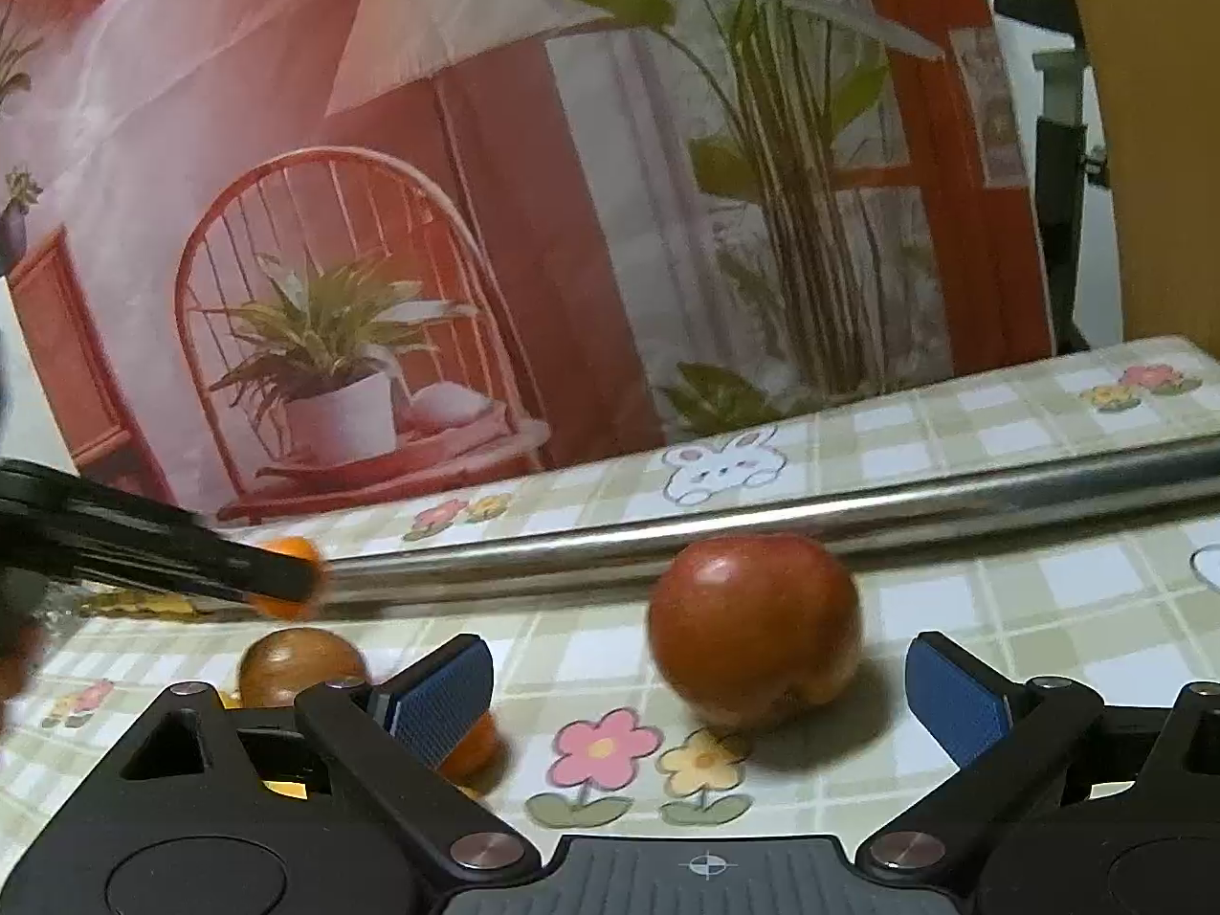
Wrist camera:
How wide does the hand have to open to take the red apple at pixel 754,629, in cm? Maybe 6.8 cm.
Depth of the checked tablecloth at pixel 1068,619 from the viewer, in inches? About 9.1 in from the camera.
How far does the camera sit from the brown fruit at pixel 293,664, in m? 0.237 m, roughly.
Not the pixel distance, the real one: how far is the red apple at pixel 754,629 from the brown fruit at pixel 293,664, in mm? Roughly 176 mm in a straight line.
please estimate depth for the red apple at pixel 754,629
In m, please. The camera is 0.208 m from the red apple at pixel 754,629.
